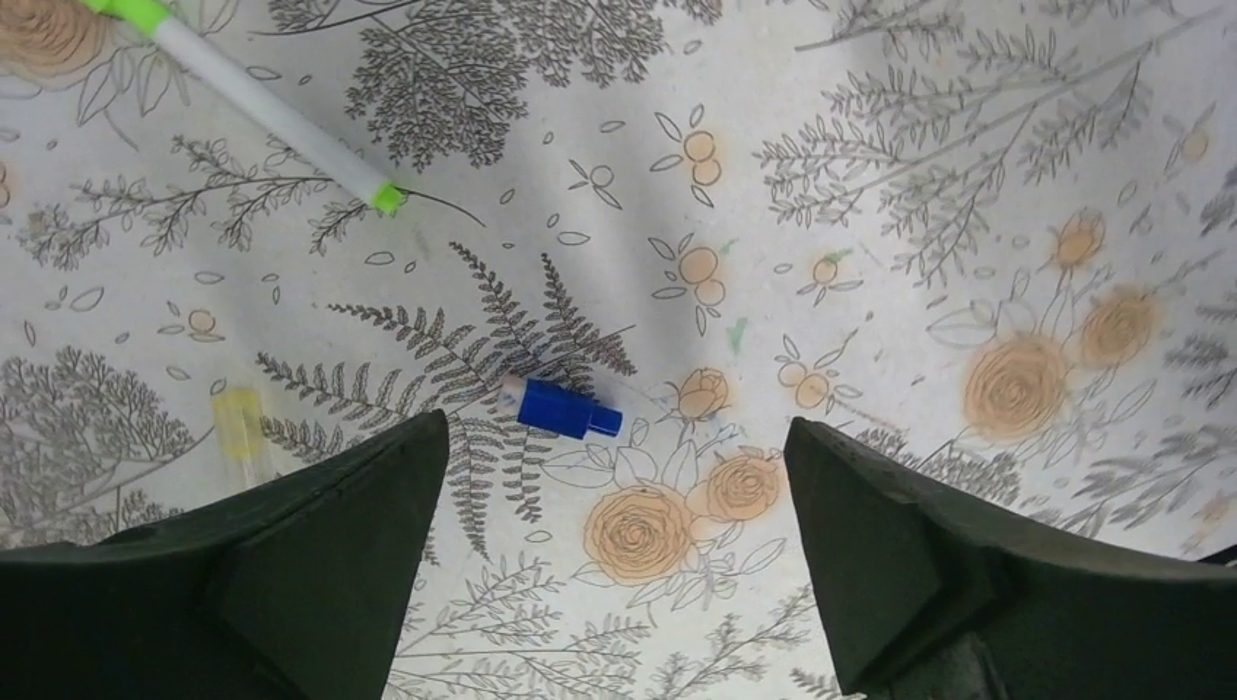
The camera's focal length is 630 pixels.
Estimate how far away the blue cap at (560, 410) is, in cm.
20.8
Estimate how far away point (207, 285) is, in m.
0.190
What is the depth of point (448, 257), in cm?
19.5
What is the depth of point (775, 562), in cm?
23.7
